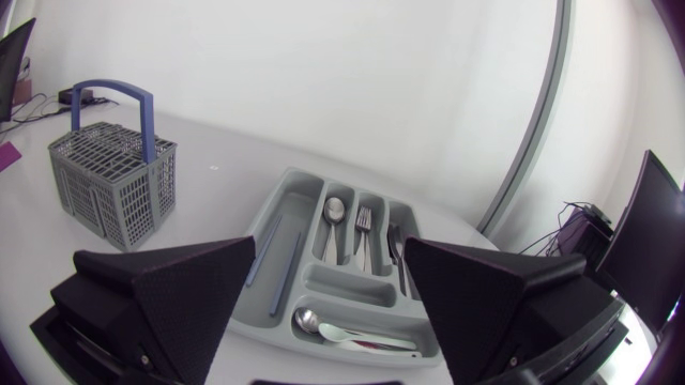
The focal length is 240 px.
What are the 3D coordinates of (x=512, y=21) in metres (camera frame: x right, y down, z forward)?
(0.644, -0.569, 0.551)

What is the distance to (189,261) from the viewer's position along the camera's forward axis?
0.054m

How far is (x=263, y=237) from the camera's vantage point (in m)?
0.371

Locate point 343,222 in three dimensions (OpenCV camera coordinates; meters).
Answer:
(0.020, 0.083, 0.468)

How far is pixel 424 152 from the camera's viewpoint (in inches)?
30.90

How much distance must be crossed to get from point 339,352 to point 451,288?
0.205 meters

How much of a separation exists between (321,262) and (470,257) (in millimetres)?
266

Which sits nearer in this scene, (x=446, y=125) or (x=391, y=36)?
(x=391, y=36)

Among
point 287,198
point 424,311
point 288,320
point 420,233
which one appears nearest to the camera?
point 288,320

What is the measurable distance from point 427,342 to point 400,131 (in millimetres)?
637

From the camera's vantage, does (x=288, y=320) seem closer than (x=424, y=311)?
Yes

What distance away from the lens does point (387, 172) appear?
822 millimetres

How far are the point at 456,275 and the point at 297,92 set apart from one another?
28.95 inches

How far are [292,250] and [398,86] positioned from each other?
58.4 centimetres

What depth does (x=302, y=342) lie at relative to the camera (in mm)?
206

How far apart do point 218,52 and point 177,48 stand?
18.7 centimetres

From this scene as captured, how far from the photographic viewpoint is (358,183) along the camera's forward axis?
68.3 centimetres

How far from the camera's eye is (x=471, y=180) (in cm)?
82.1

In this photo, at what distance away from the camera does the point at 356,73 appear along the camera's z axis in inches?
27.07

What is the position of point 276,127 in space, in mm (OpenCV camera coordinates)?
(-182, -171, 767)

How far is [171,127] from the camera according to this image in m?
0.656

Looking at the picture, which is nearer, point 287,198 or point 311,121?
point 287,198

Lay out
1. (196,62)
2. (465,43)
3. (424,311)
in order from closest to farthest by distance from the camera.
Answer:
1. (424,311)
2. (465,43)
3. (196,62)
